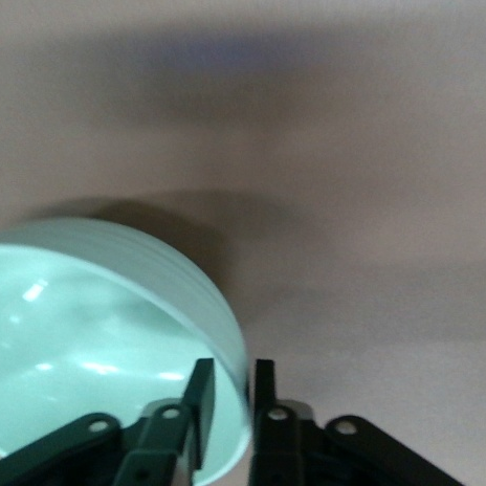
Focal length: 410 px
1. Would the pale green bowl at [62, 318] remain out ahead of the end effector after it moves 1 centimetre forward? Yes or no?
Yes
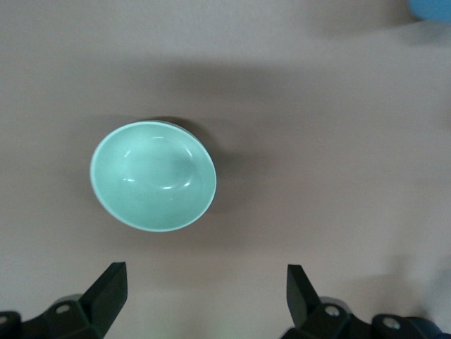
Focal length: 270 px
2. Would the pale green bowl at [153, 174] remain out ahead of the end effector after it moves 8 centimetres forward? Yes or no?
Yes
